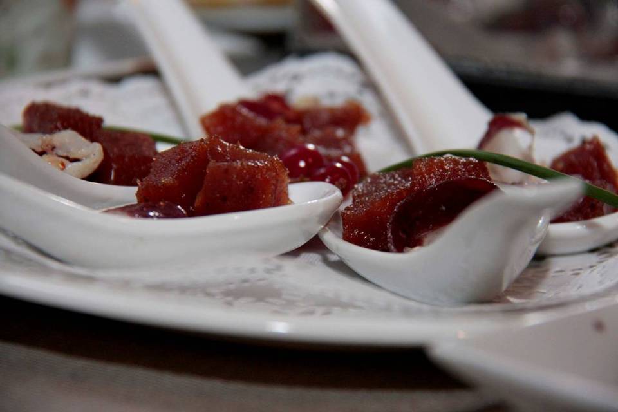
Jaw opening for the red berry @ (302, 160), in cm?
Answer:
1.3 cm wide.
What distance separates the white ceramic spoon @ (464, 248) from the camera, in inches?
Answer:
I'd estimate 8.4 in.
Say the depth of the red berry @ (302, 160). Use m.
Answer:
0.287 m or so.
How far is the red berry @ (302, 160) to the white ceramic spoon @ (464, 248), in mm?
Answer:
Roughly 85 mm.
